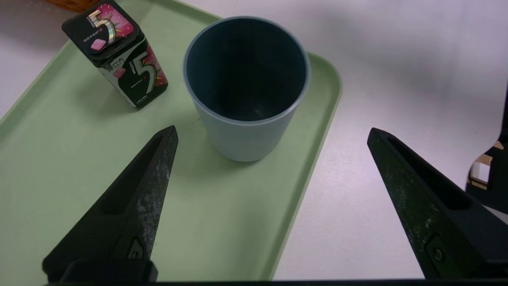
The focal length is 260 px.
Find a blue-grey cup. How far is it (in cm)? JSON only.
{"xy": [246, 87], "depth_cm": 21.9}
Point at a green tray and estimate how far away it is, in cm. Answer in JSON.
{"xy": [60, 158], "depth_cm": 22.7}
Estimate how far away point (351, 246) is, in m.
0.218
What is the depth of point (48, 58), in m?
0.260
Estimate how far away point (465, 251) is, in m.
0.066
